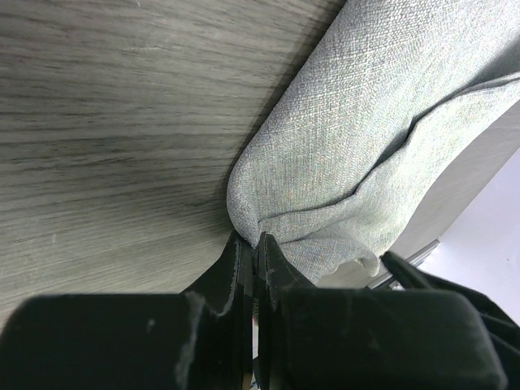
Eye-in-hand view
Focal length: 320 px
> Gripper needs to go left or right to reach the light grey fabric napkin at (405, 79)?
right
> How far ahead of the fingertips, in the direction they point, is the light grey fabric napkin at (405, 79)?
roughly 2.2 inches
